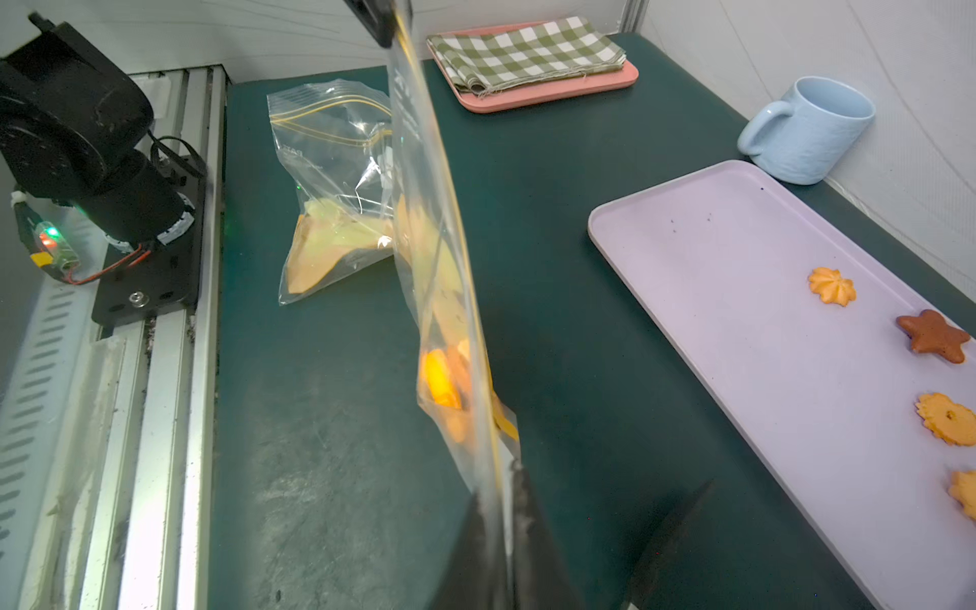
To aim the arm at the bag at (347,208), jog it 163 millimeters left and 7 millimeters up.
To line up with the orange swirl cookie at (835,288), the gripper must shift right.
The forward offset of the bag at (347,208) from the gripper's fingertips along the gripper's axis is 295 millimeters.
